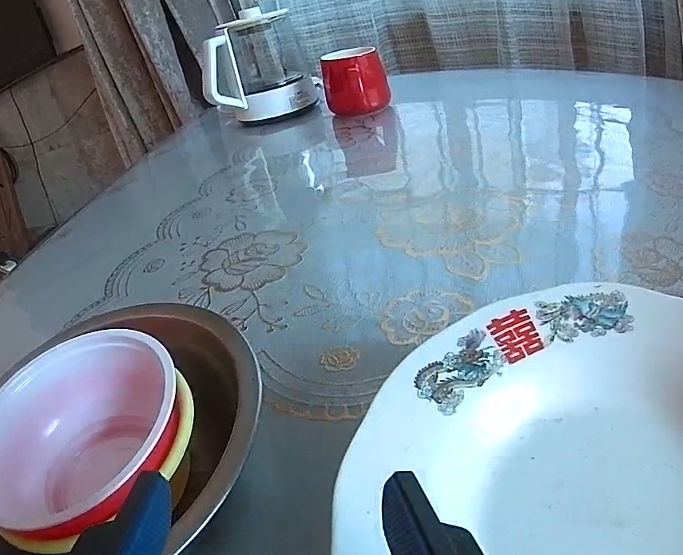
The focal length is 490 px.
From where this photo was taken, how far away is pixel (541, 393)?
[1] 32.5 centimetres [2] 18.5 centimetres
[2] 18.5 centimetres
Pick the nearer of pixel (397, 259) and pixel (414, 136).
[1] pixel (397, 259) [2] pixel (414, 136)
[1] pixel (397, 259)
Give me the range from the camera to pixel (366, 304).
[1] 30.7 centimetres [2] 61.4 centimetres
[1] 30.7 centimetres
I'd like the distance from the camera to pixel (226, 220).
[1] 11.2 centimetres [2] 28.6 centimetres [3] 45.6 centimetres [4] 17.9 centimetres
[3] 45.6 centimetres
